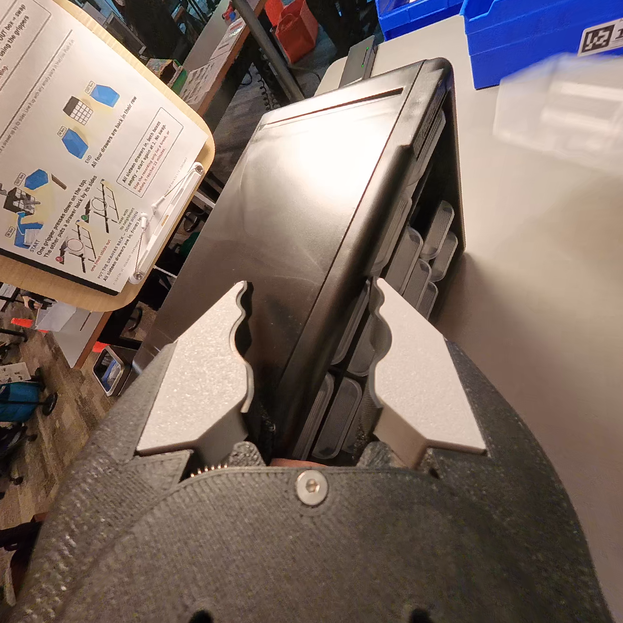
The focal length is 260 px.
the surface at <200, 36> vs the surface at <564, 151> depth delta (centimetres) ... 159.0
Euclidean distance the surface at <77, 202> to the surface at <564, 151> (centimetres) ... 59.9
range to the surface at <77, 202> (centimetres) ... 34.4
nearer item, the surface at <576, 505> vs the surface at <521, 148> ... surface at <576, 505>
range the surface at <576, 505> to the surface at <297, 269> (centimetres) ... 28.6
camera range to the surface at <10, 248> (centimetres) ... 31.7
